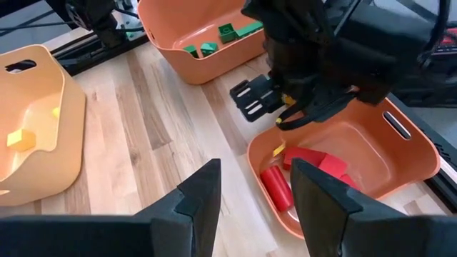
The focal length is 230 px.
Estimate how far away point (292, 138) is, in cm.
37.3
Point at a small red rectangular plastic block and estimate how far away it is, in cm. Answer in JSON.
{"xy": [313, 156], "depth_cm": 33.9}
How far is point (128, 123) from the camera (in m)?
0.463
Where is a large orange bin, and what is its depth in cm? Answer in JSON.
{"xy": [43, 99], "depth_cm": 52.9}
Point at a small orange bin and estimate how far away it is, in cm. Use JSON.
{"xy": [390, 159], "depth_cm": 33.0}
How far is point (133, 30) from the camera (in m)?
0.552
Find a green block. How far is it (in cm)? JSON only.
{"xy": [207, 45], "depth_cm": 48.0}
